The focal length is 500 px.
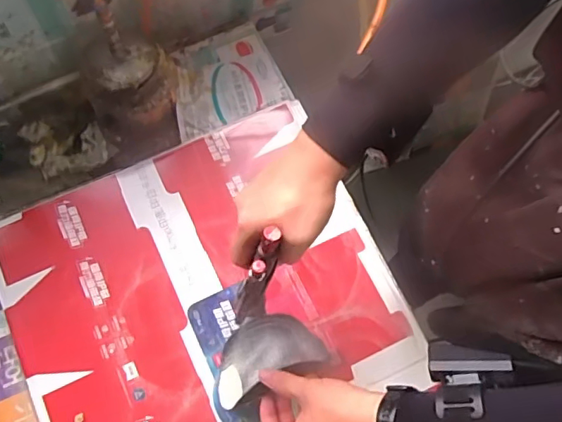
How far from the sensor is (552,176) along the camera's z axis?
0.41m

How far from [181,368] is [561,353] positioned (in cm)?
41.4

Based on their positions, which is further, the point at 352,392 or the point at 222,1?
the point at 222,1

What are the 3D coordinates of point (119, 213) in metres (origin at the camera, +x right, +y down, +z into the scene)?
(-0.222, 0.003, 0.674)

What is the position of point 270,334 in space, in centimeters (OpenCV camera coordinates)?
(-1.4, 15.4, 62.2)

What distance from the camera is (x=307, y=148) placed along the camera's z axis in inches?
16.77

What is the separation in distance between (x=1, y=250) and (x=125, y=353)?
0.714 feet

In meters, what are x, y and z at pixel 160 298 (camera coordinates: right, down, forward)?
(-0.157, 0.113, 0.643)

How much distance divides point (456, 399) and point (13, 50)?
0.66 m

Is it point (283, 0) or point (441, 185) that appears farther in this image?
point (283, 0)

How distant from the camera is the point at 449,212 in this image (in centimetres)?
52.7

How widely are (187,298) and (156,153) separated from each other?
0.21 meters

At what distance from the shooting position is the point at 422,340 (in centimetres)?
63.3

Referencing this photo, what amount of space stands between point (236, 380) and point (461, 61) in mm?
423

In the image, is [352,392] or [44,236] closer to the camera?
[352,392]

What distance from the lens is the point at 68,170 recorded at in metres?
0.69

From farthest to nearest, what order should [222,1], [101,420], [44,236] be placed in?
1. [222,1]
2. [44,236]
3. [101,420]

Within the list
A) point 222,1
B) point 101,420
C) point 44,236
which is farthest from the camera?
point 222,1

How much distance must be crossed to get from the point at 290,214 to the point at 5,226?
44.5cm

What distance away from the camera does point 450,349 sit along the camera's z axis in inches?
17.82

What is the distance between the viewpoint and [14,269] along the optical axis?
2.113 feet

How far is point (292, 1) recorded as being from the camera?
2.683 feet

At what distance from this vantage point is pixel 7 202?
67.9cm
